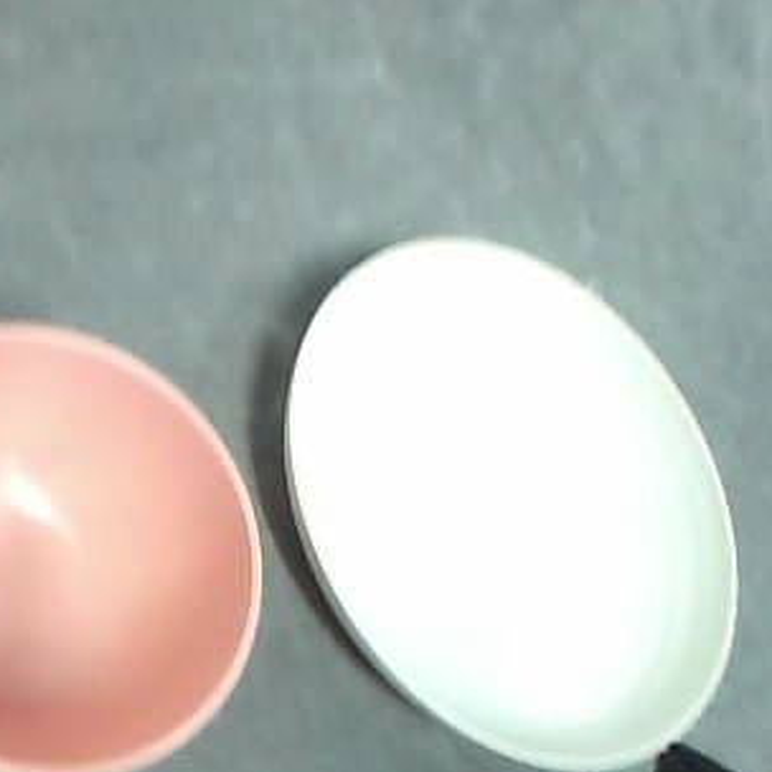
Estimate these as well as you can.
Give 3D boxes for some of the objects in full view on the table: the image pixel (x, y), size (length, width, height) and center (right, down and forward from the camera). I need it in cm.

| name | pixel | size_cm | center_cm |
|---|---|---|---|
| white oval plate | [511, 506] | [20.1, 18.3, 2.5] | [4.8, 4.2, 44.4] |

